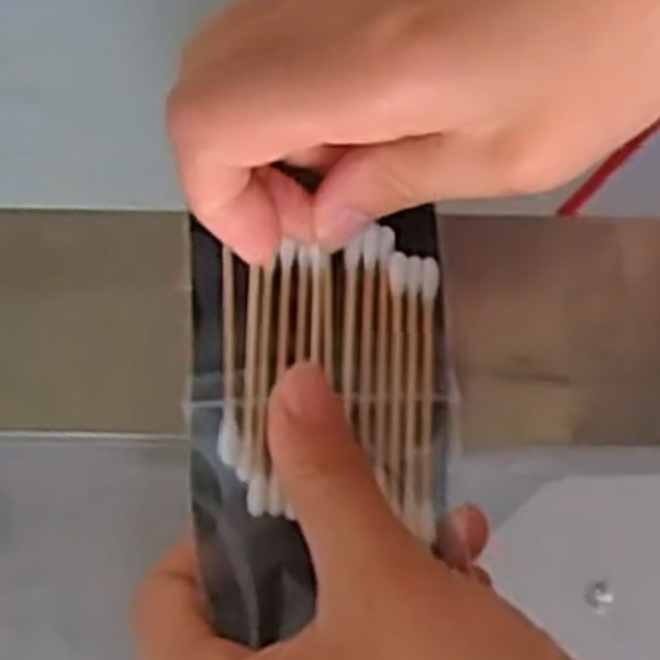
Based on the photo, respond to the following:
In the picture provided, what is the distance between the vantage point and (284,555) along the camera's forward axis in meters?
0.265

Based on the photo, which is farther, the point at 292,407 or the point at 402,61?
the point at 292,407

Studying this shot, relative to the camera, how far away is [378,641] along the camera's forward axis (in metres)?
0.225

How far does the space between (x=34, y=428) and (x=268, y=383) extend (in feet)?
0.187

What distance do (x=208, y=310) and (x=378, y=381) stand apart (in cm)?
4.6

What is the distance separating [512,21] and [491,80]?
11mm

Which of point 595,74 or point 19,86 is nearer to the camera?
point 595,74

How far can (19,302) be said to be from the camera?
0.930 feet

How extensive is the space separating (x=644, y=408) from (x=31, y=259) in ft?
0.506

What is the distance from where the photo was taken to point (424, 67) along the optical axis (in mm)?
222

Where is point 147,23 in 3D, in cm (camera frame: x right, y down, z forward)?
(-5.1, -8.6, 32.2)

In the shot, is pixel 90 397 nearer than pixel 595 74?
No

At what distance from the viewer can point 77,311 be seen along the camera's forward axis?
283 millimetres

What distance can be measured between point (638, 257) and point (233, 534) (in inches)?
4.89

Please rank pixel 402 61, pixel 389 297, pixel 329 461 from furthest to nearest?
pixel 389 297 → pixel 329 461 → pixel 402 61

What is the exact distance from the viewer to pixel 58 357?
27.9 centimetres

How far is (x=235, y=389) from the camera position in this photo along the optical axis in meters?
0.276

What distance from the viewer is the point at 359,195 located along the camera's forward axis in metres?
0.270

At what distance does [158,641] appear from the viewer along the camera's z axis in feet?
0.808

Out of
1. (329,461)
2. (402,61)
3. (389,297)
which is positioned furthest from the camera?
(389,297)

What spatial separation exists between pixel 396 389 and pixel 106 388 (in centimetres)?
6.9

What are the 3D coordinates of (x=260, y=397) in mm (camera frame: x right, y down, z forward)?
(-17, 16, 275)

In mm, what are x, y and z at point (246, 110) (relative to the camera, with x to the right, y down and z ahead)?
(-17, -44, 231)
